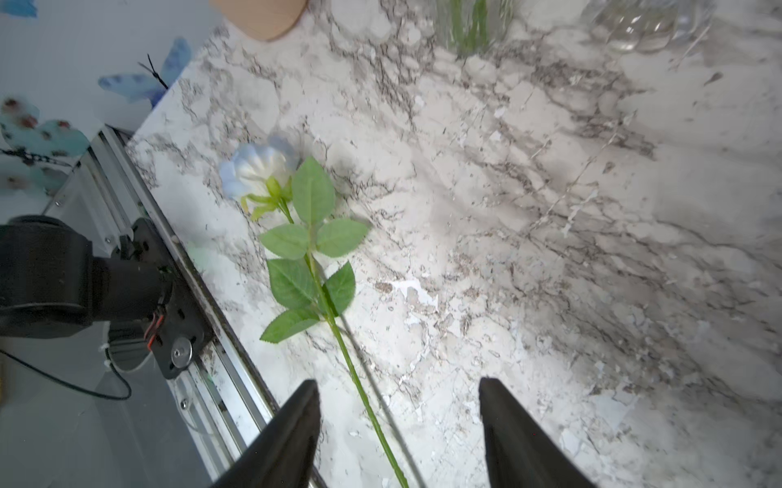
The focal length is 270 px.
How far do you have to raise or lower the gripper, in its own frame, to point straight at the pale blue-white bloom? Roughly is fine. Write numbers in words. Answer: Up by four centimetres.
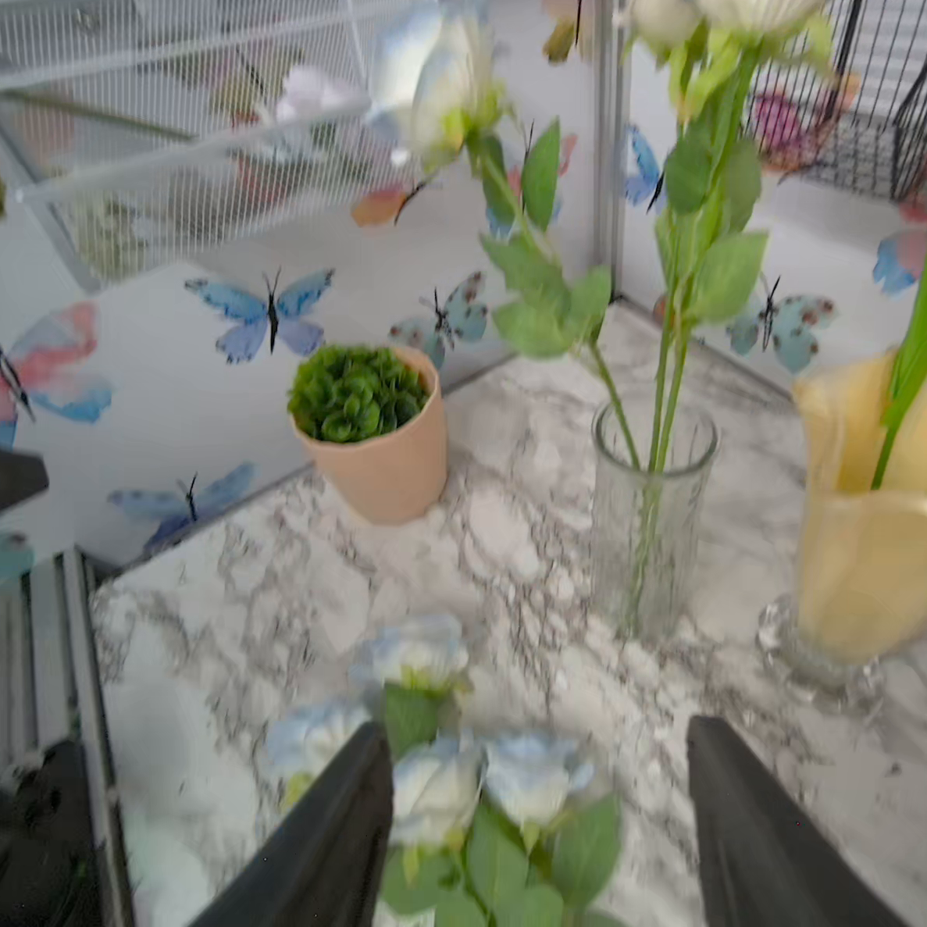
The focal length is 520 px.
How far do you have to raise or lower the gripper, in its own frame, to point straight at the pale blue-white bloom at 536,772? Roughly is fine. Write numbers in words. Answer: Down by twenty-two centimetres.
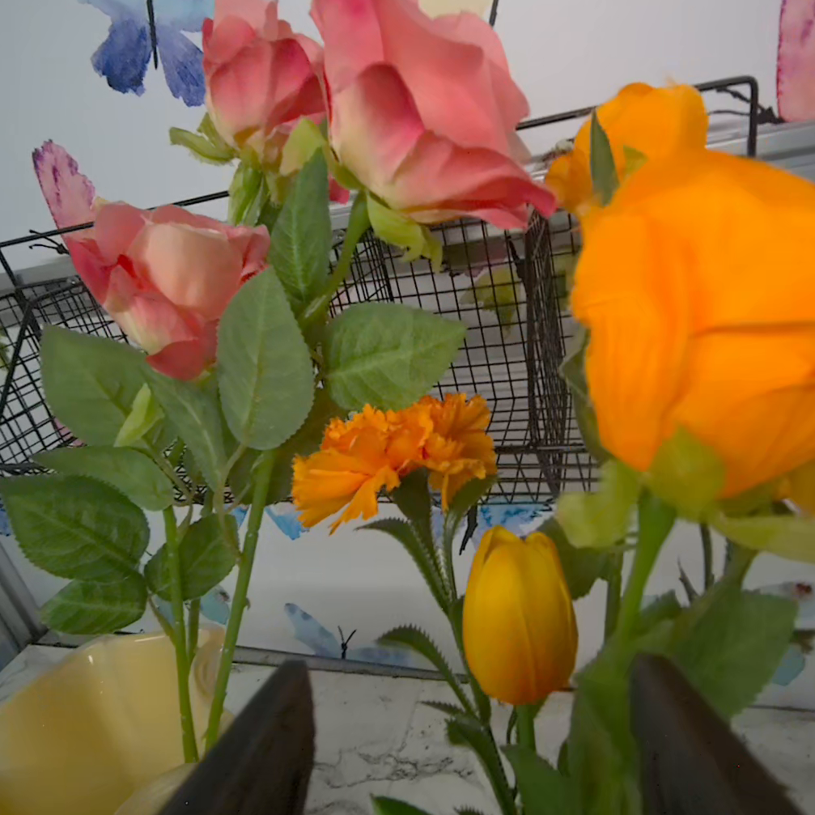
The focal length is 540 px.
How far do you have to raise or lower the gripper, in its own frame, to point straight at the yellow vase? Roughly is fine. Write numbers in words. Answer: Down by nineteen centimetres.
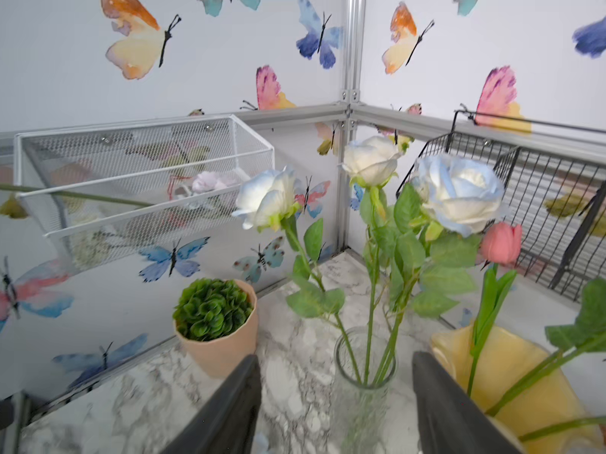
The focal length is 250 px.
How far do you have to raise or lower the gripper, in its own frame, to point straight at the yellow vase? Roughly is fine. Write numbers in words. Answer: Down by nineteen centimetres.
